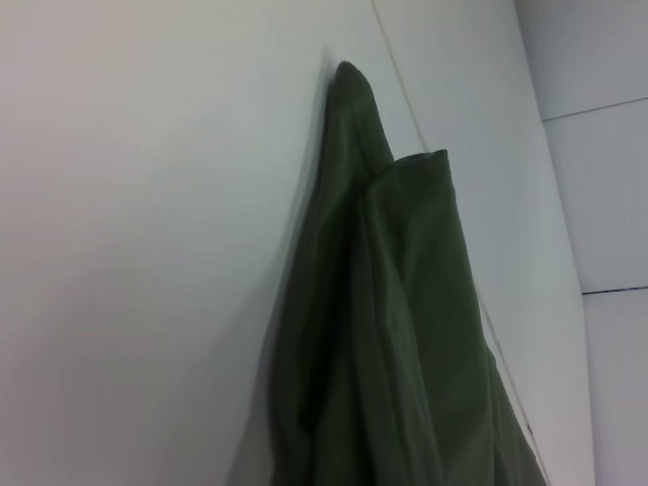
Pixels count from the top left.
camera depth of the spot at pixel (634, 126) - 908 mm
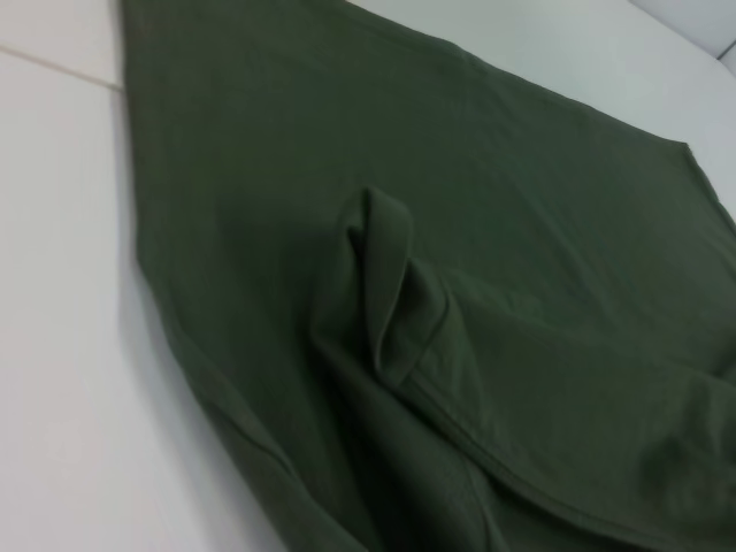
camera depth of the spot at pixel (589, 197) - 454 mm
